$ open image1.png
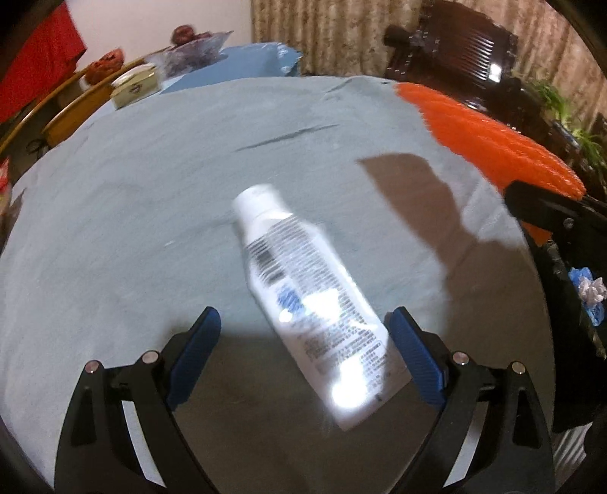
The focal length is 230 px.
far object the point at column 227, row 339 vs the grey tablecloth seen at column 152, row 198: grey tablecloth seen at column 152, row 198
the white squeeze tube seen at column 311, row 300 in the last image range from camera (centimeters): 11.0
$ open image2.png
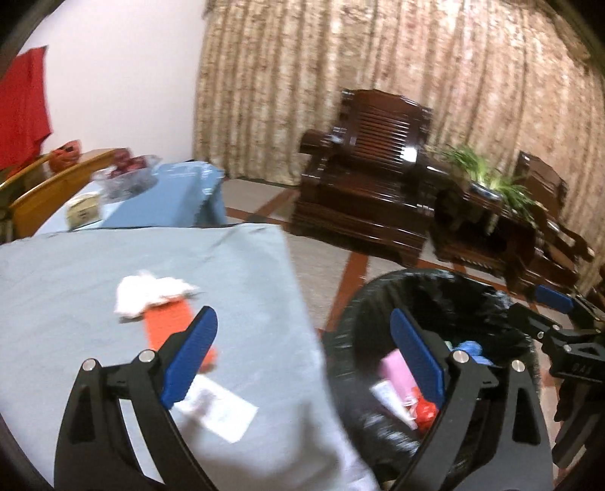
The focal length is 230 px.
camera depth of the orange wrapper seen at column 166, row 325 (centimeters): 23.1
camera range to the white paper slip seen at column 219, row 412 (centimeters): 17.6
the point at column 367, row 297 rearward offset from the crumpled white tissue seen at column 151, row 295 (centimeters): 6.7
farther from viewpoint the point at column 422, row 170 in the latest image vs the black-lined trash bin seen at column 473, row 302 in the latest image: point at column 422, row 170 in the latest image
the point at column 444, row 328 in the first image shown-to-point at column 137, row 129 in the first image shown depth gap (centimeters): 13.6
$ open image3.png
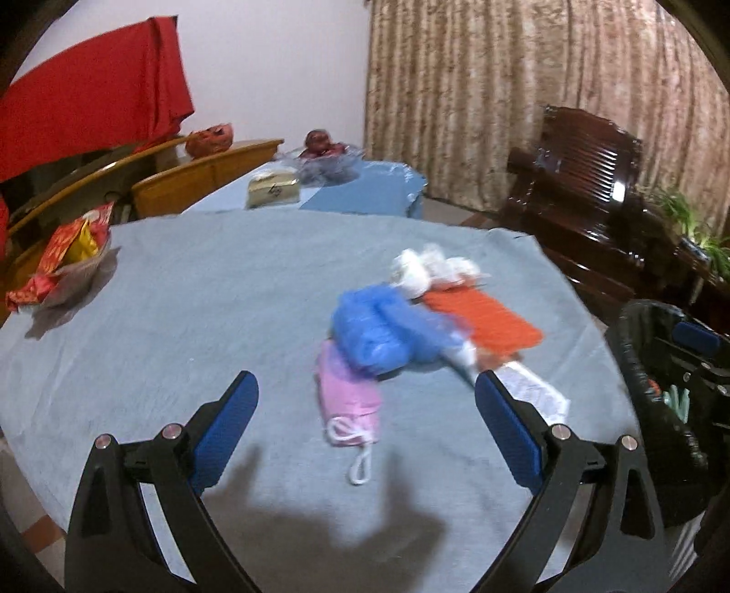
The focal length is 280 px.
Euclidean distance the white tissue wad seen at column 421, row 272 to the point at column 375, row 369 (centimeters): 13.3
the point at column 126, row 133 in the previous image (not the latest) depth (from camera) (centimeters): 130.7
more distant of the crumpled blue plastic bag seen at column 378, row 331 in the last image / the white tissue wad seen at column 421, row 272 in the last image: white tissue wad
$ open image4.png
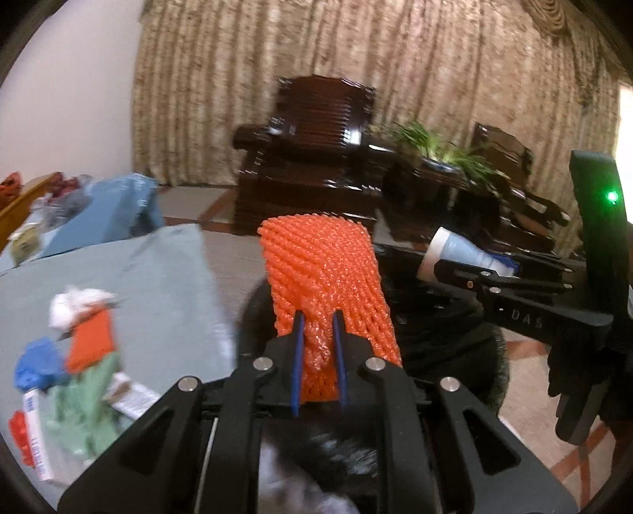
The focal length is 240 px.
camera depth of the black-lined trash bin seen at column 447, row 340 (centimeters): 31.0
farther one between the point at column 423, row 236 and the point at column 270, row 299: point at column 423, row 236
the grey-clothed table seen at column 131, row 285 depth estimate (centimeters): 29.1
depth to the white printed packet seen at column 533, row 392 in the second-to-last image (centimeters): 20.9
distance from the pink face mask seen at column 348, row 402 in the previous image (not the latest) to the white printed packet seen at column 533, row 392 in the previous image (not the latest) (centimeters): 16.2
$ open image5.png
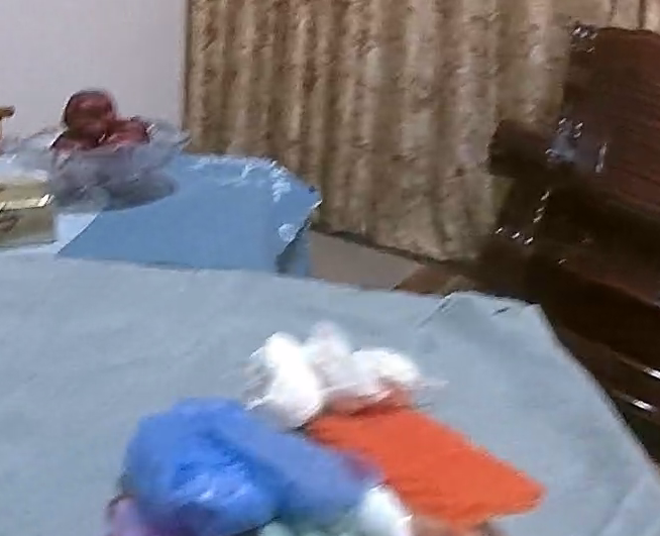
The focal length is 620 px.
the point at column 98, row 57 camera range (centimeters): 213.4
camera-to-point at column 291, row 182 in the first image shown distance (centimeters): 16.6
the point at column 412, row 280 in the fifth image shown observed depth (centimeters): 208.8
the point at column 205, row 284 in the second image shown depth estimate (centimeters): 32.3
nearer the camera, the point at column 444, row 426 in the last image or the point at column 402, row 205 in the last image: point at column 444, row 426 in the last image
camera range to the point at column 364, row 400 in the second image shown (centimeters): 18.0
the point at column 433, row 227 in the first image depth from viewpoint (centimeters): 14.4
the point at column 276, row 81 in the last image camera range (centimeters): 243.1
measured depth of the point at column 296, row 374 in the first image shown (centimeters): 10.0
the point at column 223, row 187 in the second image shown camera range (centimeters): 199.8
